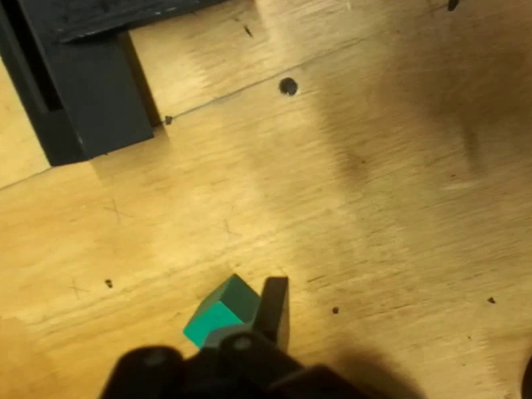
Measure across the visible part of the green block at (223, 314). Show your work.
Physical size ≈ 4.5 cm
Edge pixels: (194, 344), (250, 288)
Size in pixels = √((250 - 194)² + (344 - 288)²) = 79 px
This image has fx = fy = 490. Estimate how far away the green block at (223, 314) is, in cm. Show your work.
Depth = focal length × physical size / size in pixels = 490 × 4.5 / 79 = 27.9 cm
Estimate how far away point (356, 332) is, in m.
0.30
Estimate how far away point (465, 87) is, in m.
0.25
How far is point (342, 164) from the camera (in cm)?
26.8
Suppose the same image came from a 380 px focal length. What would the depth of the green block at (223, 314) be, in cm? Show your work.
Depth = focal length × physical size / size in pixels = 380 × 4.5 / 79 = 21.6 cm
